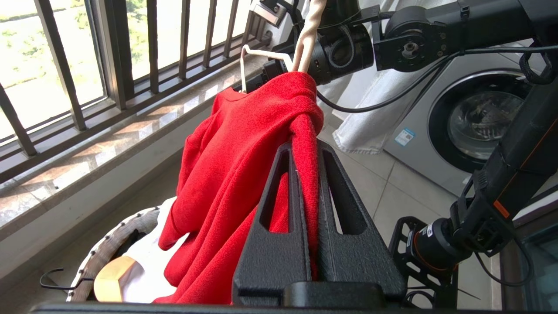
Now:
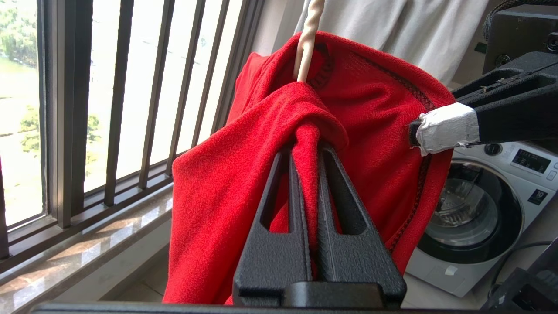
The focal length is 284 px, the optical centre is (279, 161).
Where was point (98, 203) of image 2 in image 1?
[146, 90]
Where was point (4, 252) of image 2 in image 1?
[82, 125]
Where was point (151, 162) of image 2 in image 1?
[189, 53]
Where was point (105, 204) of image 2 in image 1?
[151, 92]
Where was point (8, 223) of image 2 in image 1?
[80, 102]
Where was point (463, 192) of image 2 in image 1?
[509, 106]
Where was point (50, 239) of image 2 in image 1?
[113, 118]
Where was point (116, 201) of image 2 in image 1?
[160, 89]
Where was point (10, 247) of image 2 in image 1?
[86, 122]
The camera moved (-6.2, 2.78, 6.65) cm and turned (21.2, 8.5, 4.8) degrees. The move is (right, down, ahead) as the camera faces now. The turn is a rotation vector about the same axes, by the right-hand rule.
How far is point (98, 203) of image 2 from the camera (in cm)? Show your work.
Same point in image 1: (146, 90)
Lens distortion: small
With the camera's turn undone = (146, 90) rotated by (-21.2, -8.5, -4.8) degrees = (91, 209)
Disparity in x = 91 - 98 = -7 px, too small to triangulate
Depth ~ 83.4 cm
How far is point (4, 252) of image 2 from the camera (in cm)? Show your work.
Same point in image 1: (82, 125)
Lens distortion: small
With the camera's turn undone = (82, 125) rotated by (-21.2, -8.5, -4.8) degrees = (5, 256)
Disparity in y = 256 - 252 = 4 px, too small to triangulate
Depth ~ 59.9 cm
